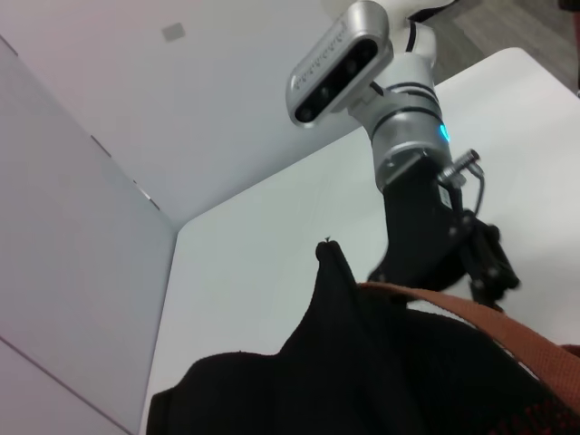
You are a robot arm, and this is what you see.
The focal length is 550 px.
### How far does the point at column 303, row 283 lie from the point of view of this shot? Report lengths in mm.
669

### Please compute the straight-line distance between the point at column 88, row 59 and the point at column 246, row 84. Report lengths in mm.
229

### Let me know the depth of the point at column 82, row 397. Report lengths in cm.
59.7

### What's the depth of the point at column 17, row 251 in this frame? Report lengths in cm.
60.9

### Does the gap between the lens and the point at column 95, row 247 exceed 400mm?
yep

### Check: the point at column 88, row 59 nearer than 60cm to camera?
nope

